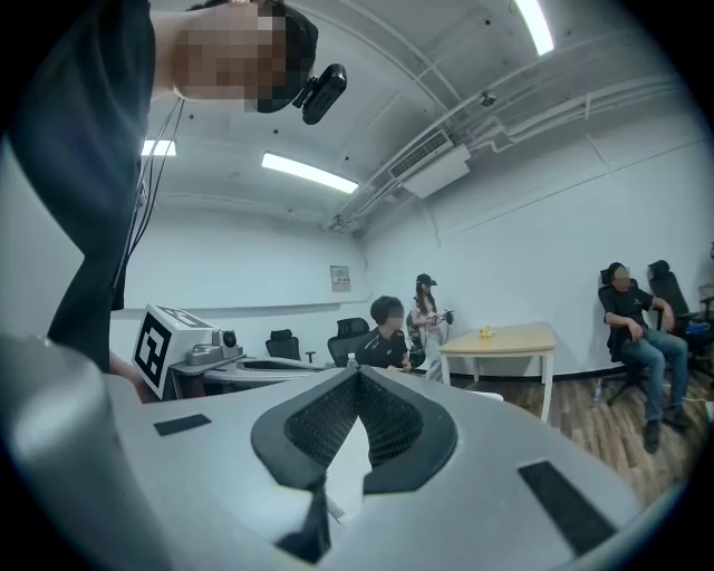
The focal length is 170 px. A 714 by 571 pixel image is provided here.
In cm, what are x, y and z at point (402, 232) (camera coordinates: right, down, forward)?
(82.9, -97.1, 301.6)

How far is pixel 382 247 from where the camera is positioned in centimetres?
343.4

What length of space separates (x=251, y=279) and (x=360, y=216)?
2304 millimetres

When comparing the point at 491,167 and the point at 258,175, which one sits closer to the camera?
the point at 491,167

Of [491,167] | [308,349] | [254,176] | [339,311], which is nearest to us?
[491,167]

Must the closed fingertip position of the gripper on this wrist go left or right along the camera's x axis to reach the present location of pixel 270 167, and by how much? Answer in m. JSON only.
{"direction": "left", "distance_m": 0.947}

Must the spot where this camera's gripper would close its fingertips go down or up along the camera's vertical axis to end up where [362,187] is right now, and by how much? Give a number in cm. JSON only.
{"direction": "up", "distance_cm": 150.3}

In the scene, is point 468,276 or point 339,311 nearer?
point 468,276

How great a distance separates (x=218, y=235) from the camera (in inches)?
87.59

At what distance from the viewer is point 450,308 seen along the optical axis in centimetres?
232.3

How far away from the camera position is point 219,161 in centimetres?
159.0

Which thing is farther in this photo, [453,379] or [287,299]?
[287,299]

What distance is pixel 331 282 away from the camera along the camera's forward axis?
3319mm

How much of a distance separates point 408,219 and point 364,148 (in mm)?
1404

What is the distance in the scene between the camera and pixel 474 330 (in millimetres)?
1953

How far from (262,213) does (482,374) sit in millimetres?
4348

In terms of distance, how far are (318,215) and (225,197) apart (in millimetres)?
1569

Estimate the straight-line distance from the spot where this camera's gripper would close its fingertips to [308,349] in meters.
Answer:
3.005

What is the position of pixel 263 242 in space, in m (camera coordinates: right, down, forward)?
(-1.624, -0.732, 2.676)

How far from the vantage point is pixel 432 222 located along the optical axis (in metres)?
2.525

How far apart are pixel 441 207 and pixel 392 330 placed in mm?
2226

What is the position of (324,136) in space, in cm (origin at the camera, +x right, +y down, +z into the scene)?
(-43.8, -194.1, 178.0)

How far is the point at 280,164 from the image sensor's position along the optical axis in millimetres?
1521

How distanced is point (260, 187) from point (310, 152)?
101.7 centimetres

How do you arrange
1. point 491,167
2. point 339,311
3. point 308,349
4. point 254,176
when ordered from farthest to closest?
1. point 339,311
2. point 308,349
3. point 254,176
4. point 491,167

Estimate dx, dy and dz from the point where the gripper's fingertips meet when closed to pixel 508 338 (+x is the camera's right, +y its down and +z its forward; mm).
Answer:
(1413, 450, 1128)

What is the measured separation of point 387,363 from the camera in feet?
3.871
